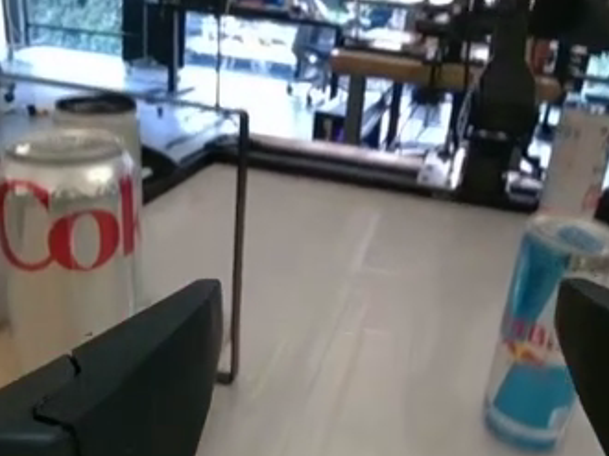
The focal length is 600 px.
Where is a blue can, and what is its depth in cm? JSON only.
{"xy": [569, 250], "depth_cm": 31.4}
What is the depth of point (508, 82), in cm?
70.1
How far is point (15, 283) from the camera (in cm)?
28.3
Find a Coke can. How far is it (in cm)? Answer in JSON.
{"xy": [63, 194], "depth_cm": 26.6}
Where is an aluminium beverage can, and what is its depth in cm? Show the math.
Pixel: (584, 133)
Edges: (549, 155), (605, 169)
Size in the image = sqrt((605 - 549)**2 + (169 - 155)**2) = 58 px
Actual size ~ 5.6 cm
Distance = focal length * actual size / size in the image = 600 * 5.6 / 58 = 57.9 cm
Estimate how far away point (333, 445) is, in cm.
36.2
